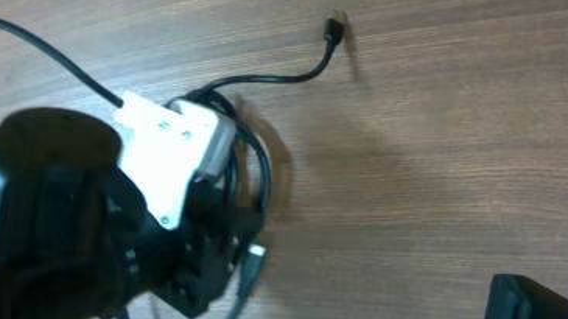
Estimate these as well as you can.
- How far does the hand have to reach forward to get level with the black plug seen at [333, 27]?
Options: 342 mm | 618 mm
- 342 mm
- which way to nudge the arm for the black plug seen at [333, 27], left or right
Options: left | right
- right
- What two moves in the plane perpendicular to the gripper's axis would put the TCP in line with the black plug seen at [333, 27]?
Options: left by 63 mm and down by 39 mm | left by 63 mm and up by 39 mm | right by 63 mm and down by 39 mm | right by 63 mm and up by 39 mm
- right by 63 mm and down by 39 mm
